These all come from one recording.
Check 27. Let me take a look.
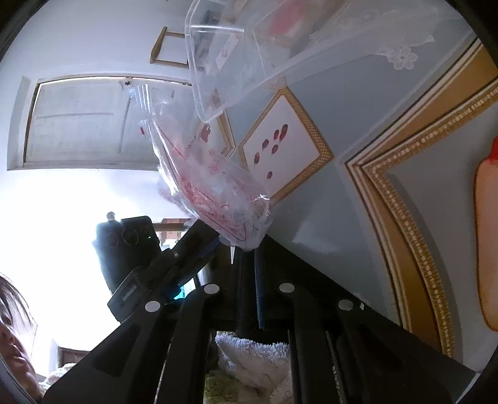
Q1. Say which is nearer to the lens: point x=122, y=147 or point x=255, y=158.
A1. point x=255, y=158

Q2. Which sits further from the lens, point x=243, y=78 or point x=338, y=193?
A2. point x=243, y=78

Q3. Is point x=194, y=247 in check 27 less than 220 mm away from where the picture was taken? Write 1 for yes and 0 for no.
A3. 1

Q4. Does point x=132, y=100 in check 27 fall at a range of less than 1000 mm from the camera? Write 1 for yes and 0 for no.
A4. 0

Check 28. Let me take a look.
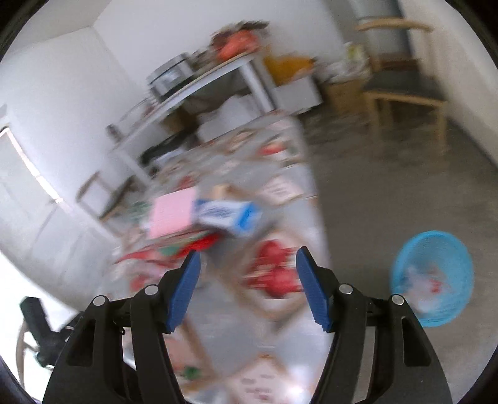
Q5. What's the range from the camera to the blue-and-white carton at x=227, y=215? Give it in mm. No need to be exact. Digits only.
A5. 276

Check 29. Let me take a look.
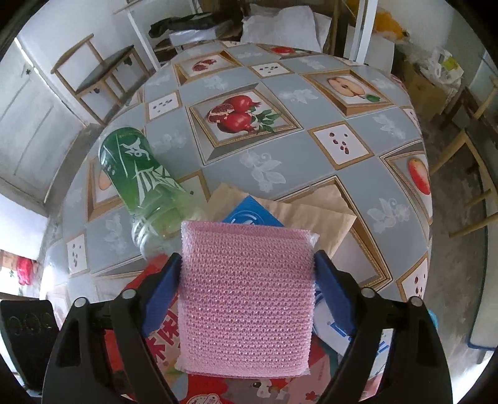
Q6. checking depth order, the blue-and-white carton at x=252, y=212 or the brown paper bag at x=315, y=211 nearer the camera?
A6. blue-and-white carton

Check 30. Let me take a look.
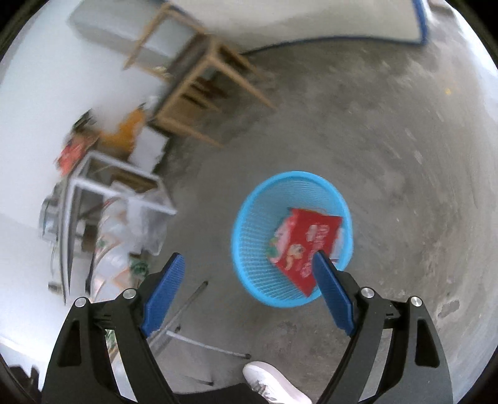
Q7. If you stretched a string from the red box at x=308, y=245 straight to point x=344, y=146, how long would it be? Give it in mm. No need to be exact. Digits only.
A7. 332

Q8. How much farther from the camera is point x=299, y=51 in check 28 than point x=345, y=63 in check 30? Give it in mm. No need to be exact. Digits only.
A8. 950

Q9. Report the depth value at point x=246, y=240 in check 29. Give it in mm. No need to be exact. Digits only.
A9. 106

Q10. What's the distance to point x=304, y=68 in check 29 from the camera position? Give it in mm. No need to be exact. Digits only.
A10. 287

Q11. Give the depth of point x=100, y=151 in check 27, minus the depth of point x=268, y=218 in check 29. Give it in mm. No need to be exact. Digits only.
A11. 1134

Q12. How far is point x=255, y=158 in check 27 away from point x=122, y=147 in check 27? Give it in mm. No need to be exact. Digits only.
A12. 1725

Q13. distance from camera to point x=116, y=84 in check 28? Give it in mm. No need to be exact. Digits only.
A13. 1638

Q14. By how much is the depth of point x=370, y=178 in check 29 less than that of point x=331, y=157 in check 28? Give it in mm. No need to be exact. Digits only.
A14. 830

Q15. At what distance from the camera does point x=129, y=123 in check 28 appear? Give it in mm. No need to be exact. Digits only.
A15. 1189

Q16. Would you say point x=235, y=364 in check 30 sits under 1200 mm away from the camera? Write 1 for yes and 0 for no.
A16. 1

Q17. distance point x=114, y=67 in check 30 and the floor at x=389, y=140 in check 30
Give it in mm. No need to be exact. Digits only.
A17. 2330

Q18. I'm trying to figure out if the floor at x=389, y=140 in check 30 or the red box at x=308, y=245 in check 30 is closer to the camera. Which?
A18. red box

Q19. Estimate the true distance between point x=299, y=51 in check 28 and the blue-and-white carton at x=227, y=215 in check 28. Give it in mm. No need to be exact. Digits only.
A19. 2104

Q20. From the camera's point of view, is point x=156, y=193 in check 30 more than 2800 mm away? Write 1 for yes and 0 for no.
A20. 0

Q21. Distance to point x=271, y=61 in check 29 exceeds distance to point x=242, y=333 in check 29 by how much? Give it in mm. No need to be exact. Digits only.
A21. 219

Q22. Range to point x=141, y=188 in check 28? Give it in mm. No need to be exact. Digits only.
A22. 1550

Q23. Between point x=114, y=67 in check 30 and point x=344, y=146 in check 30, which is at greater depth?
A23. point x=114, y=67 in check 30

